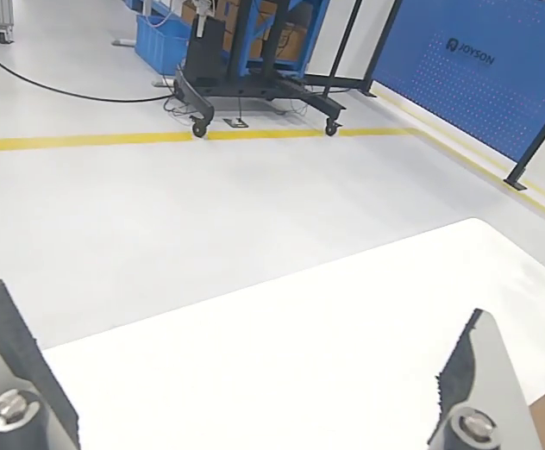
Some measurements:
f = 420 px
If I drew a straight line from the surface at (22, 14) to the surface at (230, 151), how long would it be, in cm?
~224 cm
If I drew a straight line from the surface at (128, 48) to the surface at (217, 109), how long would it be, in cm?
~104 cm
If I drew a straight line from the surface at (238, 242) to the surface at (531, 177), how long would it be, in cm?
~253 cm
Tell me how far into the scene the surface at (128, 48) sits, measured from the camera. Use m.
It's roughly 3.11 m from the lens.
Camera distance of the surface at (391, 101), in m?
Approximately 3.92 m.
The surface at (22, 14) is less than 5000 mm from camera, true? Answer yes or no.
Yes.
